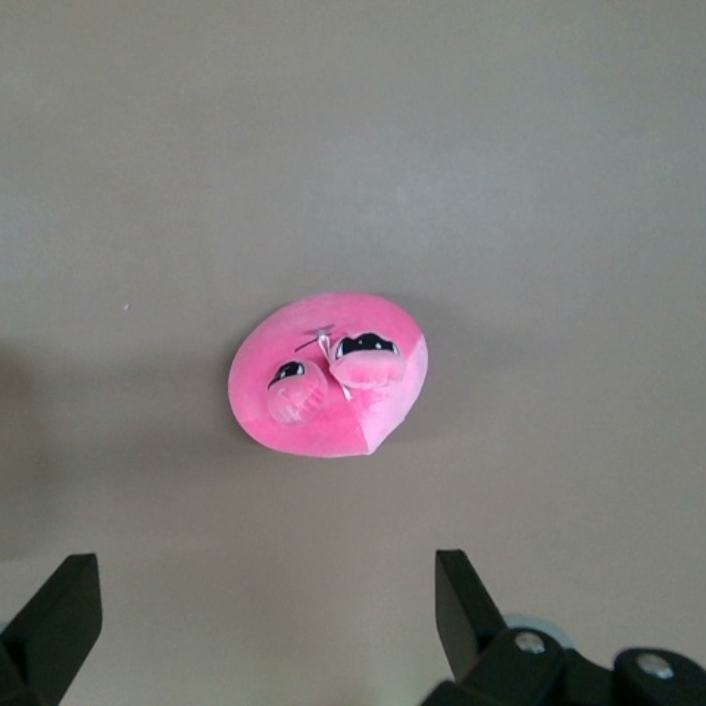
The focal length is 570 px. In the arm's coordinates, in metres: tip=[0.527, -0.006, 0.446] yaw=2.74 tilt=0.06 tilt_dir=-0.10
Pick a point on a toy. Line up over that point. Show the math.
Toy: pixel (331, 375)
Spot straight below the gripper: (307, 391)
Error right in the picture ≈ 0.017 m
Error up in the picture ≈ 0.005 m
Picture right, in the arm's axes = (cos(yaw), sin(yaw)) = (cos(2.74), sin(2.74)) = (-0.920, 0.391)
Picture up, in the arm's axes = (-sin(yaw), cos(yaw)) = (-0.391, -0.920)
Move = error right × picture right + error up × picture up = 0.017 × (-0.920, 0.391) + 0.005 × (-0.391, -0.920) = (-0.018, 0.002) m
Goal = tip + move = (0.527, -0.006) + (-0.018, 0.002) = (0.509, -0.004) m
Distance to move = √((-0.018)² + 0.002²) = 0.018 m
Lined up before moving (within 0.02 m)? 0.018 < 0.02, so yes
